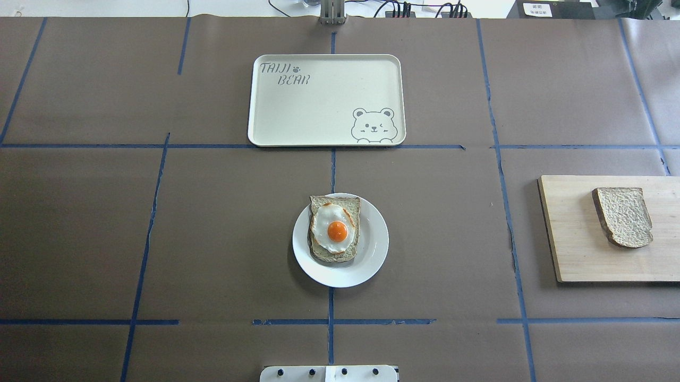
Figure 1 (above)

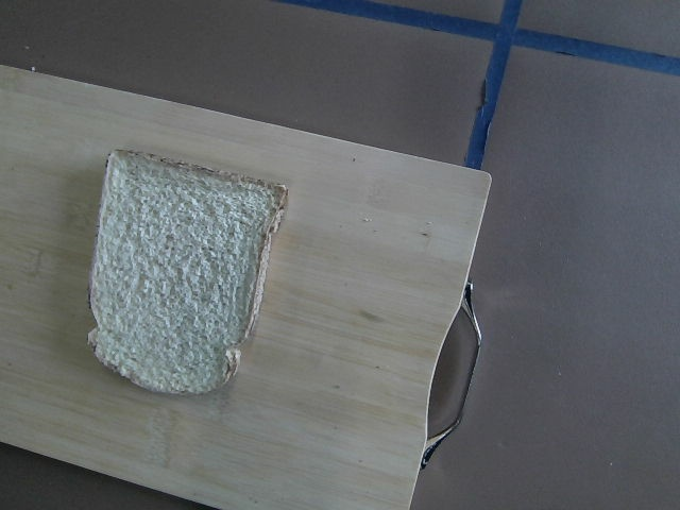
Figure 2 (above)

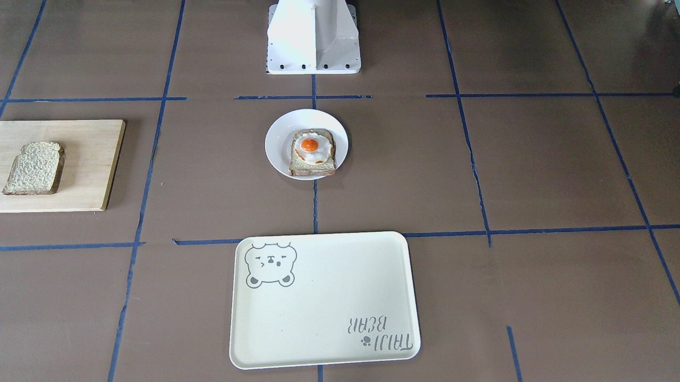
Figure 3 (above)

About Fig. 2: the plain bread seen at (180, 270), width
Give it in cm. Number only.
10.7
